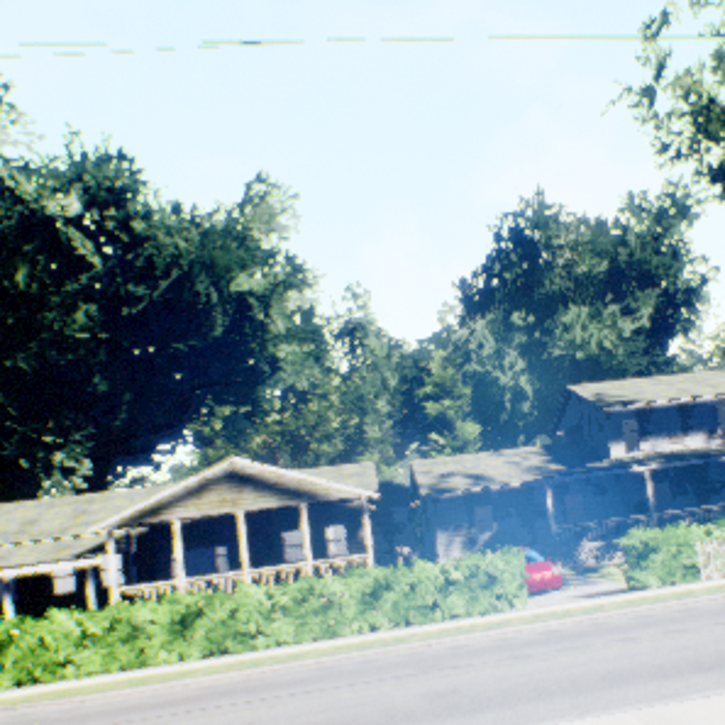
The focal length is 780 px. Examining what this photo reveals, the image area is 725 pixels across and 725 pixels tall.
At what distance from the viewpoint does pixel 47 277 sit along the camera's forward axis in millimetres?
61307

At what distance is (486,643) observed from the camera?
18.1m

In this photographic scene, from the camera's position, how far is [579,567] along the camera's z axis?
114ft

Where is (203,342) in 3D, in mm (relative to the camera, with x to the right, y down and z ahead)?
(-11898, -1114, 66651)

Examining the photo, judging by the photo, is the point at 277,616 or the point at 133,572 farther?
the point at 133,572

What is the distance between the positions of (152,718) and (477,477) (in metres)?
27.5

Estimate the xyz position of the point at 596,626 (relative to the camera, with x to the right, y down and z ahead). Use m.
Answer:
(5.75, 6.51, 17.92)

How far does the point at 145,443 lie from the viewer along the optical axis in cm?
7409

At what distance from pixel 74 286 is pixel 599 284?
39683 millimetres

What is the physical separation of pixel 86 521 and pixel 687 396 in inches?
1206

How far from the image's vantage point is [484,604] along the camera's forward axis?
22.4 meters

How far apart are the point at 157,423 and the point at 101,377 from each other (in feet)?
26.1

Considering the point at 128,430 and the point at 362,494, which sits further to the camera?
the point at 128,430

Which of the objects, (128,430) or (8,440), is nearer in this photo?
(8,440)

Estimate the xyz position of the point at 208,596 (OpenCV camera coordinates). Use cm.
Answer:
(-412, 672, 2277)

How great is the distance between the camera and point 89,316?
64203 millimetres

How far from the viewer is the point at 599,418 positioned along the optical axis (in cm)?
4235

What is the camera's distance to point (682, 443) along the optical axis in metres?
40.9

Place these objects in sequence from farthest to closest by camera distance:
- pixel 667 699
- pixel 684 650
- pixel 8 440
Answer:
pixel 8 440 > pixel 684 650 > pixel 667 699

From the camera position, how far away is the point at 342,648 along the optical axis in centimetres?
2027

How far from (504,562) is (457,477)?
1867cm

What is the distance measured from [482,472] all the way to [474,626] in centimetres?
2179

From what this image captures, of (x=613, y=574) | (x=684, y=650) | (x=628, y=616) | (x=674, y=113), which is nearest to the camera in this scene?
(x=684, y=650)
